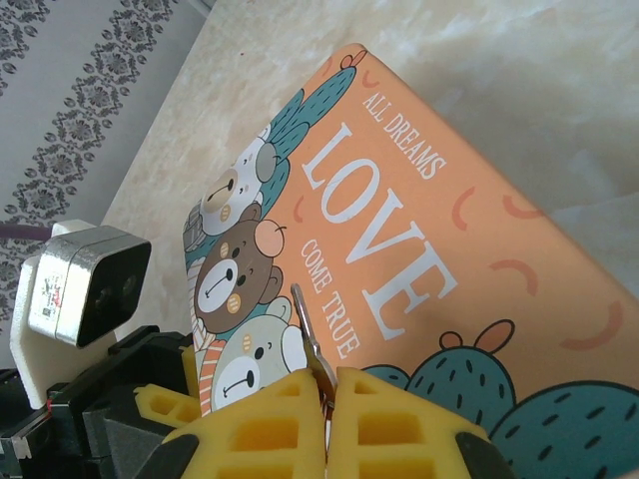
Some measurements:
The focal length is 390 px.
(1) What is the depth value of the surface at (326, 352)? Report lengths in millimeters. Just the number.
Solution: 116
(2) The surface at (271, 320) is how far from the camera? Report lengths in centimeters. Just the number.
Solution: 13.7
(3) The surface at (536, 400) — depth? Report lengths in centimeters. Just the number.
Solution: 7.9
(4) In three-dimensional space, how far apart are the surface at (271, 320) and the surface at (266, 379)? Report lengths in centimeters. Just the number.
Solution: 2.0
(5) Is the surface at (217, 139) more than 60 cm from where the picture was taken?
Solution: No
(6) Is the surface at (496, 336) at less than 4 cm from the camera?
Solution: No
